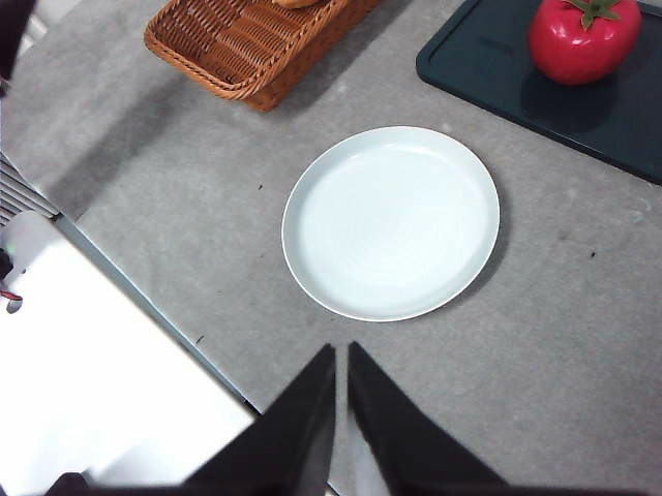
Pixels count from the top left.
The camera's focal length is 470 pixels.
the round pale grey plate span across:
18.6cm.
